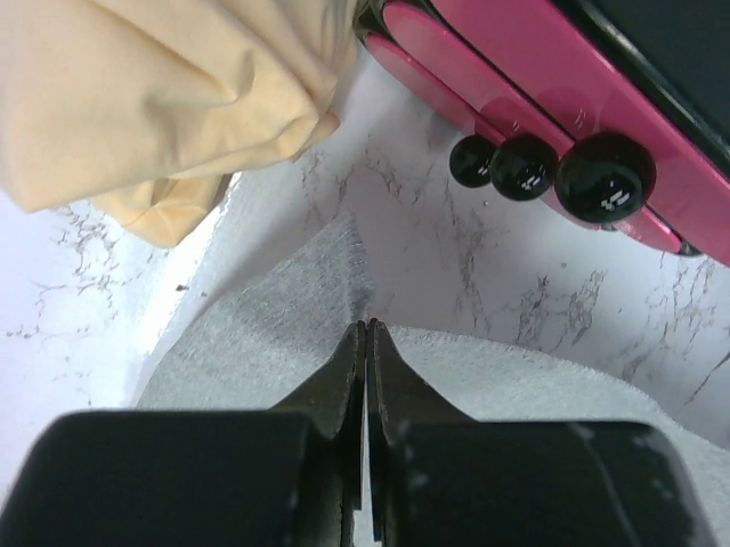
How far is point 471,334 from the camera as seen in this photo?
336 mm

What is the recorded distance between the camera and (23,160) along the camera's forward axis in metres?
0.153

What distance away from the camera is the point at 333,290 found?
322 mm

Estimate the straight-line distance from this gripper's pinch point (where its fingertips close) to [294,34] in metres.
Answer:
0.119

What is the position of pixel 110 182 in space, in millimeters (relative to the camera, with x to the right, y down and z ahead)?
(-99, -35, 167)

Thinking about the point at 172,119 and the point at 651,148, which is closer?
the point at 651,148

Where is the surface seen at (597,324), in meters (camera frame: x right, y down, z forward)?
(0.177, 0.038, 0.349)

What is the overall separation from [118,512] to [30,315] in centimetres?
32.7

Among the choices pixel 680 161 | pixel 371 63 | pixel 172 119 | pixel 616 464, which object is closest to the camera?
pixel 616 464

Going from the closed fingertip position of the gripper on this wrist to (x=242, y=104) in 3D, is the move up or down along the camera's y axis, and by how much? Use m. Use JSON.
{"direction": "up", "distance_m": 0.086}

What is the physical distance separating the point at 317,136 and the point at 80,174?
118mm

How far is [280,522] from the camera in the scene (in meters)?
0.031

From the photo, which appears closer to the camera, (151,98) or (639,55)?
(639,55)

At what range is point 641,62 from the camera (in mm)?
109

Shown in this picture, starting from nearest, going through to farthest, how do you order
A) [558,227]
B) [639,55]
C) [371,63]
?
[639,55] → [371,63] → [558,227]

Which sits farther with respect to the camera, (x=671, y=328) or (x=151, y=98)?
(x=671, y=328)

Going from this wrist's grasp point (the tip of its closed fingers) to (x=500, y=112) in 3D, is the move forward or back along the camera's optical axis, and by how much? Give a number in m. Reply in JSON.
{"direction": "forward", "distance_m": 0.049}

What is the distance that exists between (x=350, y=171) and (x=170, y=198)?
109 millimetres

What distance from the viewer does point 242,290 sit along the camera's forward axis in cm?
32.4

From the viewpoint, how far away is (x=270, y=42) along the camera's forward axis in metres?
0.164

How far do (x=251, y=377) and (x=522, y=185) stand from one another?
0.247 meters

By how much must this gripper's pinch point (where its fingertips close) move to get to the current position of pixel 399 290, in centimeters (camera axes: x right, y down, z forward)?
(2.2, -0.8, 16.7)

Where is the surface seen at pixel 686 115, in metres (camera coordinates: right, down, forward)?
(0.082, -0.042, 0.115)

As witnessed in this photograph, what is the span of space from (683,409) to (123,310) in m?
0.459

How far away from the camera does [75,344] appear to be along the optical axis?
0.295 meters

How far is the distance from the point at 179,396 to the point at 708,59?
36.0 cm

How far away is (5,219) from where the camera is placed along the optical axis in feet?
0.873
